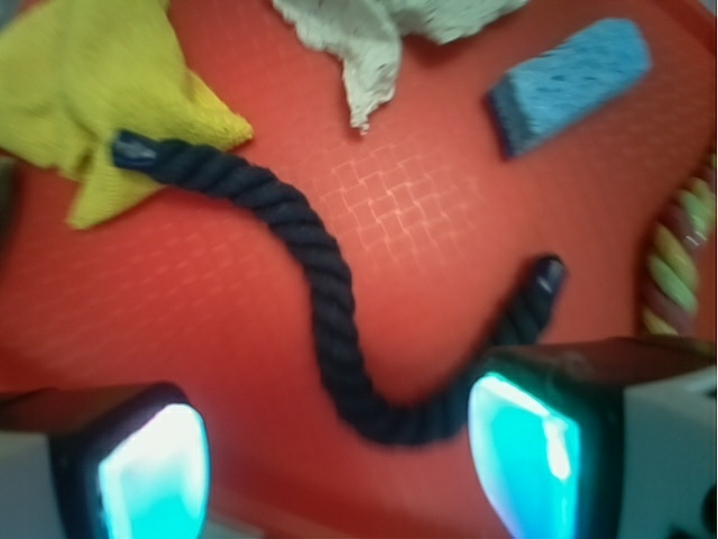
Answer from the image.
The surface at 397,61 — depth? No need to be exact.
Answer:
The camera is separated from the surface at 397,61 by 133 millimetres.
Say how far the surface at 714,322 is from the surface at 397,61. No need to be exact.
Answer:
Taking depth into account, the surface at 714,322 and the surface at 397,61 are 168 millimetres apart.
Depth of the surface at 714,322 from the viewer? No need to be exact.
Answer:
The surface at 714,322 appears at a camera distance of 138 millimetres.
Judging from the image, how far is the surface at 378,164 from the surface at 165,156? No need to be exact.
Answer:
Taking depth into account, the surface at 378,164 and the surface at 165,156 are 75 millimetres apart.
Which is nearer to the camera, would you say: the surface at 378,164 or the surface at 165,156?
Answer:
Between the surface at 378,164 and the surface at 165,156, the one more in the foreground is the surface at 165,156.
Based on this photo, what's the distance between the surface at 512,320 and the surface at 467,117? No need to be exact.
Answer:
Between the surface at 512,320 and the surface at 467,117, the distance is 79 millimetres.
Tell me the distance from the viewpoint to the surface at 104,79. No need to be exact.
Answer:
The scene depth at the surface at 104,79 is 116 millimetres.
